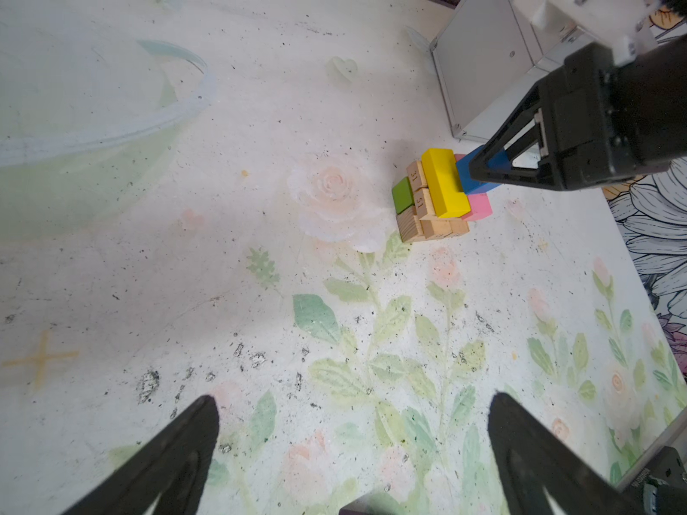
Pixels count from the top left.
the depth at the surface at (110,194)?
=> about 22.2 centimeters
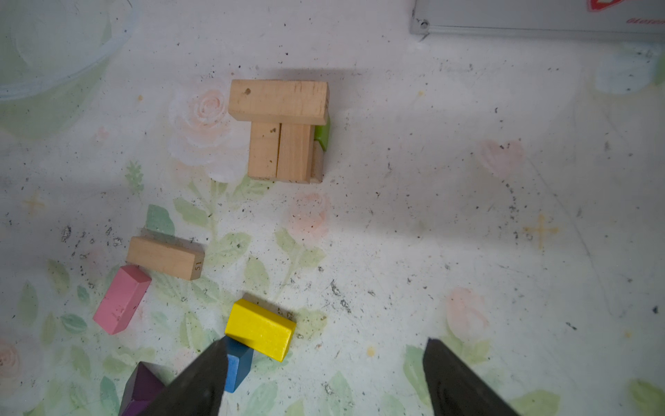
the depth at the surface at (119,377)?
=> about 25.0 centimeters
